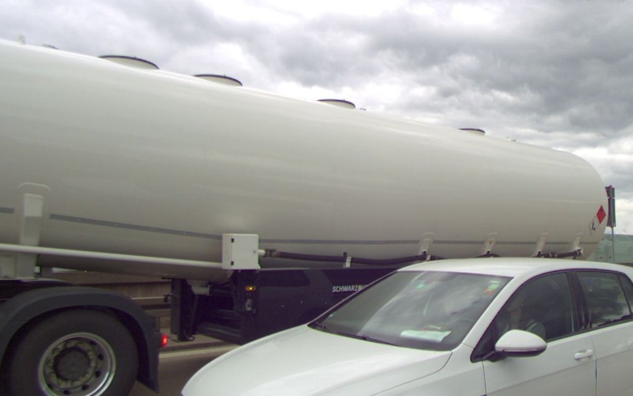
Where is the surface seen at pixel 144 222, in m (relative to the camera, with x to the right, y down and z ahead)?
(-1.62, 0.24, 5.82)

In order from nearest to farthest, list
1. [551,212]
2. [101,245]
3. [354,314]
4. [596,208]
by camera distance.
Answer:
[354,314] < [101,245] < [551,212] < [596,208]

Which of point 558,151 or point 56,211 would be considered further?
point 558,151

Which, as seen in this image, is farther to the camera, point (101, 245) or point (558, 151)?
point (558, 151)

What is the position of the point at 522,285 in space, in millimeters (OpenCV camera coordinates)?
(1335, 539, 3617)

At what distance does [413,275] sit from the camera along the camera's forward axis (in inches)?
184

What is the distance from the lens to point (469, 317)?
4.75 m

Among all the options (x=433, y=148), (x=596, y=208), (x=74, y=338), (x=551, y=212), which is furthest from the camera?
(x=596, y=208)

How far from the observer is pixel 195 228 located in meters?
6.08

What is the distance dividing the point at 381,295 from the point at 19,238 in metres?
3.32

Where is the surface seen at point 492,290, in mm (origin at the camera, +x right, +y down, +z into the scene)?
(1433, 715, 4565)

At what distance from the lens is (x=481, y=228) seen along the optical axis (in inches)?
322

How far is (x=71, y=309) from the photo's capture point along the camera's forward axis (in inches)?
201

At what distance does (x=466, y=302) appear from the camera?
15.6ft

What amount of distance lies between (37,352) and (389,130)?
4544mm

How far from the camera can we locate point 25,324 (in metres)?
5.48

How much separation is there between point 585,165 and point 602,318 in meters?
6.28

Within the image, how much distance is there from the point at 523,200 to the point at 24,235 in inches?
258

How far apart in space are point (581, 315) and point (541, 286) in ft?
2.48

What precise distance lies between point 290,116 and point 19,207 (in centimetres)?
283

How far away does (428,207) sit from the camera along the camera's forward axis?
753 centimetres

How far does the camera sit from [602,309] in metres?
4.47

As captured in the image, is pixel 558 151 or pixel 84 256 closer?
pixel 84 256
